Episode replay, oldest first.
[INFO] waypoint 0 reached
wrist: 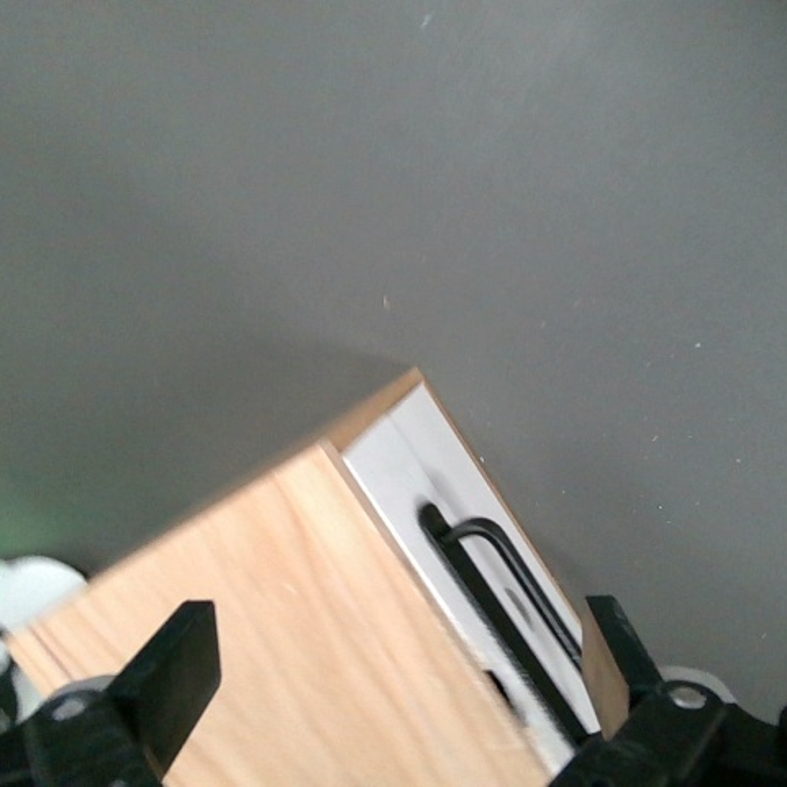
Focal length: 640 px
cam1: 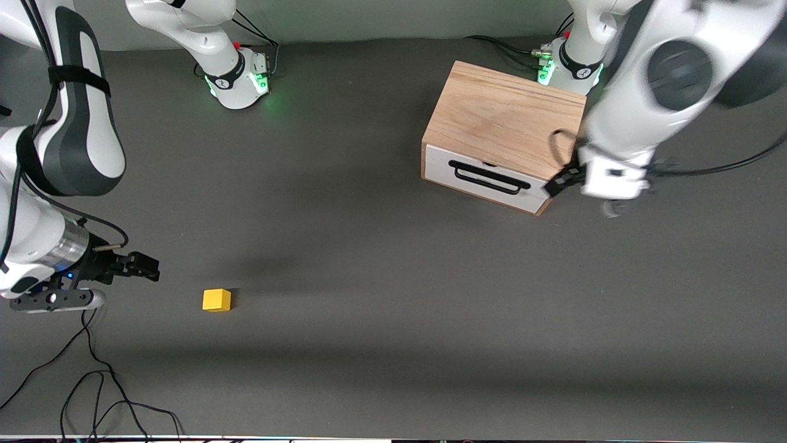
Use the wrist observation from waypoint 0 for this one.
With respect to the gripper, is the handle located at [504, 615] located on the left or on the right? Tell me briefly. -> My answer: right.
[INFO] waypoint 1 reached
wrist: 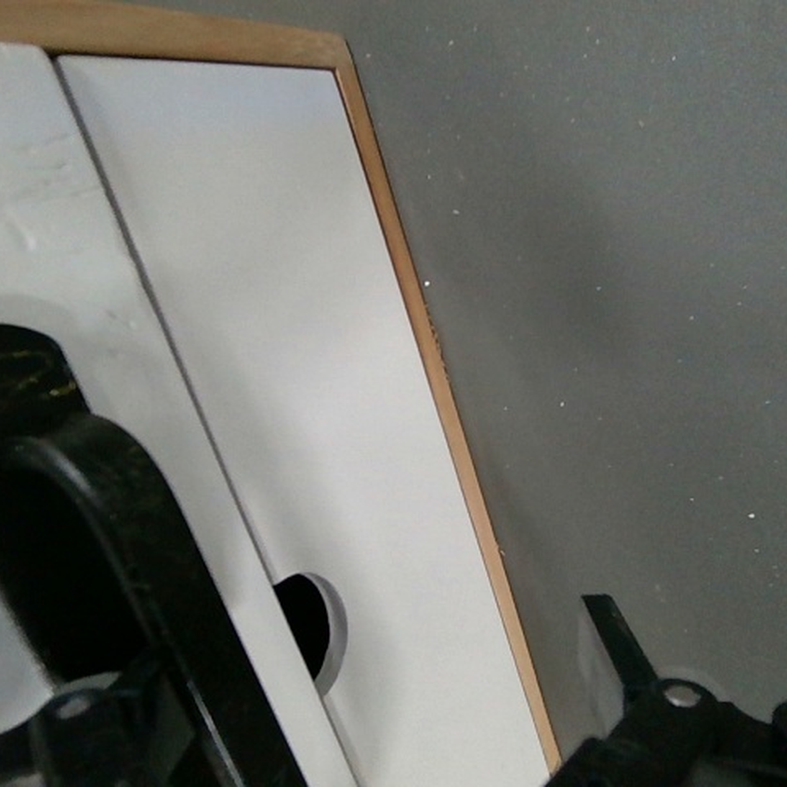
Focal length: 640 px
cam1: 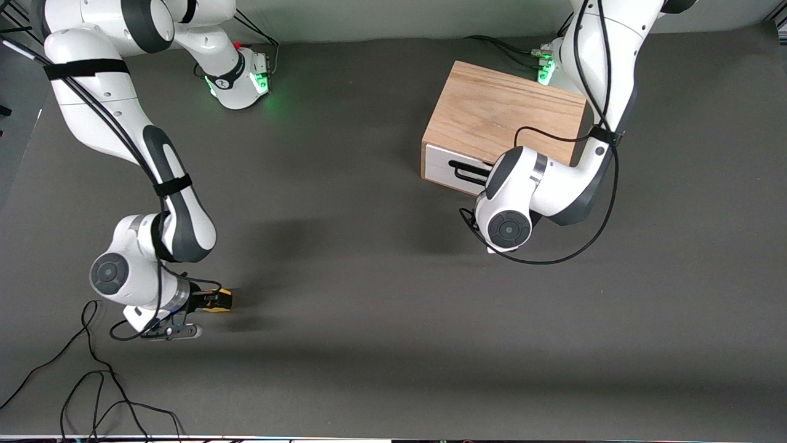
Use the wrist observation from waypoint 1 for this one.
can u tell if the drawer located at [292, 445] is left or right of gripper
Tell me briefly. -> The answer is left.
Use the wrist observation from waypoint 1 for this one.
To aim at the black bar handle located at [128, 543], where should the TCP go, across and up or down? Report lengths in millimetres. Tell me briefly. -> Shift it 45 mm left and 42 mm up.
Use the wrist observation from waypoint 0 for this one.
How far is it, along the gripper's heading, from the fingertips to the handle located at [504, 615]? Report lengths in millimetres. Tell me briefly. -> 207 mm or so.
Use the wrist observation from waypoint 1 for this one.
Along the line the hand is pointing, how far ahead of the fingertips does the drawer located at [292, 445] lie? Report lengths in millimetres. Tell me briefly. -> 24 mm more.
